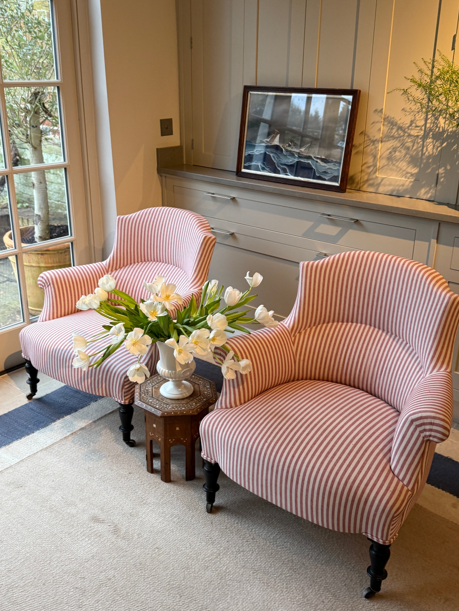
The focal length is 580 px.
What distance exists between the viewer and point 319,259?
277 centimetres

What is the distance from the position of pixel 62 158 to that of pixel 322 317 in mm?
1694

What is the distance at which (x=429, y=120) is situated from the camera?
246 centimetres

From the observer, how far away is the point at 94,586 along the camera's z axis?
5.85ft

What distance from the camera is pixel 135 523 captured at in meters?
2.02

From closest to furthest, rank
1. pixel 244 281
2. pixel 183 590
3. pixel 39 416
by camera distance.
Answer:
pixel 183 590 → pixel 39 416 → pixel 244 281

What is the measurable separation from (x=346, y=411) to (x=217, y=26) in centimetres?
221

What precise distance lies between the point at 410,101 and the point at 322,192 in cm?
56

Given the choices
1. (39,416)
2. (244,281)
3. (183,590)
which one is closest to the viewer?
(183,590)

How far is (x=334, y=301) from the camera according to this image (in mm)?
2149

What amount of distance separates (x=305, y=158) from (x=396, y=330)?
3.82 ft

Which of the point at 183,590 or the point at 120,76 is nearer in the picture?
the point at 183,590

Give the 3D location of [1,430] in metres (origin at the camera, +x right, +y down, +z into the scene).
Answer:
(-0.98, 0.53, 2.51)

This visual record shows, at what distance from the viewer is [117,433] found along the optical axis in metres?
2.49

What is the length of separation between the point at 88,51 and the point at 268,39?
933 millimetres

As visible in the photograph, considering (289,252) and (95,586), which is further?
(289,252)

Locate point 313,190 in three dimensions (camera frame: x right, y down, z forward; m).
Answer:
(0.41, -0.56, 2.76)

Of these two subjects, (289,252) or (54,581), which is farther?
(289,252)

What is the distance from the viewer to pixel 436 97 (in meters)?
2.36

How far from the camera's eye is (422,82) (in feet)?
7.91

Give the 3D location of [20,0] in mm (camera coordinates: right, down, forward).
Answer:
(-978, -1430, 2635)

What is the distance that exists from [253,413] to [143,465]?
634 mm

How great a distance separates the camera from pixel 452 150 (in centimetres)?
243
